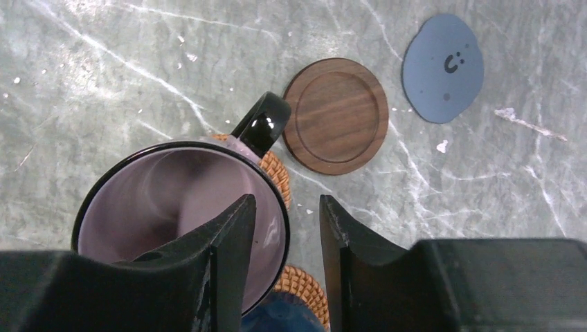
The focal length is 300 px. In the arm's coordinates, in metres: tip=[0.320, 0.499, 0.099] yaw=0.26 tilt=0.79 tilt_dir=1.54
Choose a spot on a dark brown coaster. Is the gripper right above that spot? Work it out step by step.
Dark brown coaster: at (335, 131)
Spot straight below the gripper: (261, 176)
Error right in the picture ≈ 0.058 m
Error up in the picture ≈ 0.034 m
Picture right, in the arm's axes = (cos(yaw), sin(yaw)) = (cos(0.26), sin(0.26)) = (0.966, 0.257)
Picture up, in the arm's axes = (-sin(yaw), cos(yaw)) = (-0.257, 0.966)
Move = error right × picture right + error up × picture up = 0.058 × (0.966, 0.257) + 0.034 × (-0.257, 0.966) = (0.047, 0.048) m
Goal = tip + move = (0.320, 0.499) + (0.047, 0.048) = (0.367, 0.547) m
Distance to move = √(0.047² + 0.048²) = 0.067 m
Lined up (within 0.02 m)? 0.067 ≥ 0.02, so no
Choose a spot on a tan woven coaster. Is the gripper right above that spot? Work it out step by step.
Tan woven coaster: at (272, 165)
Spot straight below the gripper: (261, 176)
Error right in the picture ≈ 0.008 m
Error up in the picture ≈ 0.009 m
Picture right, in the arm's axes = (cos(yaw), sin(yaw)) = (cos(0.26), sin(0.26)) = (0.966, 0.257)
Picture up, in the arm's axes = (-sin(yaw), cos(yaw)) = (-0.257, 0.966)
Move = error right × picture right + error up × picture up = 0.008 × (0.966, 0.257) + 0.009 × (-0.257, 0.966) = (0.005, 0.011) m
Goal = tip + move = (0.320, 0.499) + (0.005, 0.011) = (0.325, 0.510) m
Distance to move = √(0.005² + 0.011²) = 0.012 m
Lined up (within 0.02 m)? 0.012 < 0.02, so yes
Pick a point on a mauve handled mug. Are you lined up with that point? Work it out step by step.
Mauve handled mug: at (174, 185)
Spot straight below the gripper: (261, 176)
Error right in the picture ≈ -0.058 m
Error up in the picture ≈ 0.003 m
Picture right, in the arm's axes = (cos(yaw), sin(yaw)) = (cos(0.26), sin(0.26)) = (0.966, 0.257)
Picture up, in the arm's axes = (-sin(yaw), cos(yaw)) = (-0.257, 0.966)
Move = error right × picture right + error up × picture up = -0.058 × (0.966, 0.257) + 0.003 × (-0.257, 0.966) = (-0.057, -0.012) m
Goal = tip + move = (0.320, 0.499) + (-0.057, -0.012) = (0.263, 0.487) m
Distance to move = √((-0.057)² + (-0.012)²) = 0.058 m
Lined up (within 0.02 m)? 0.058 ≥ 0.02, so no
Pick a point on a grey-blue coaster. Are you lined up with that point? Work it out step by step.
Grey-blue coaster: at (443, 61)
Spot straight below the gripper: (261, 176)
Error right in the picture ≈ 0.157 m
Error up in the picture ≈ 0.094 m
Picture right, in the arm's axes = (cos(yaw), sin(yaw)) = (cos(0.26), sin(0.26)) = (0.966, 0.257)
Picture up, in the arm's axes = (-sin(yaw), cos(yaw)) = (-0.257, 0.966)
Move = error right × picture right + error up × picture up = 0.157 × (0.966, 0.257) + 0.094 × (-0.257, 0.966) = (0.128, 0.131) m
Goal = tip + move = (0.320, 0.499) + (0.128, 0.131) = (0.448, 0.630) m
Distance to move = √(0.128² + 0.131²) = 0.183 m
Lined up (within 0.02 m)? 0.183 ≥ 0.02, so no
